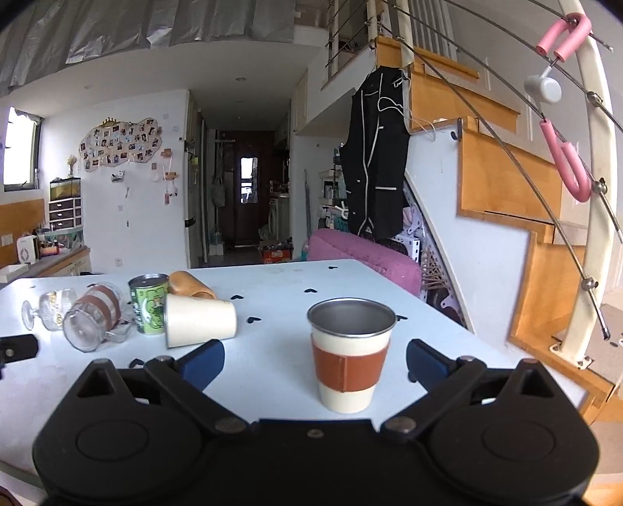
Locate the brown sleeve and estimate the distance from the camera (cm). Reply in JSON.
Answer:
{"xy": [350, 367], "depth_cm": 24.1}

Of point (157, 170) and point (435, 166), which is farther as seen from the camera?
point (157, 170)

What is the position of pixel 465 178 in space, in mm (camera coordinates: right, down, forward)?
(363, -225, 624)

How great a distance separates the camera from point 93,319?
12.52 inches

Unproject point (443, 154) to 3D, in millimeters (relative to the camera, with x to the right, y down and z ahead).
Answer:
(337, -309, 681)

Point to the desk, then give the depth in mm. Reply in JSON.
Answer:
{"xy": [280, 296], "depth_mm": 585}

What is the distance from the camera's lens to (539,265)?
45.7cm

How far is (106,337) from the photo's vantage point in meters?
0.348

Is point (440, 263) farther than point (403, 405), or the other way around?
point (440, 263)

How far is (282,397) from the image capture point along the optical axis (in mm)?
294

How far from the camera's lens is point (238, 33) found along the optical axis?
4.173 feet

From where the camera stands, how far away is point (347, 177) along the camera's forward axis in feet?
3.935

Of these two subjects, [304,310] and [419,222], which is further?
[419,222]

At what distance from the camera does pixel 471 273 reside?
0.635 m

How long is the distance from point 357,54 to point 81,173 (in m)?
2.623

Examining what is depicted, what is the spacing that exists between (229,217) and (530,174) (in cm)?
426.6

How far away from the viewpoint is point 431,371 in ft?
0.330

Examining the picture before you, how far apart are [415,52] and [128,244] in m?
2.693

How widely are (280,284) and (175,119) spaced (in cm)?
238.0
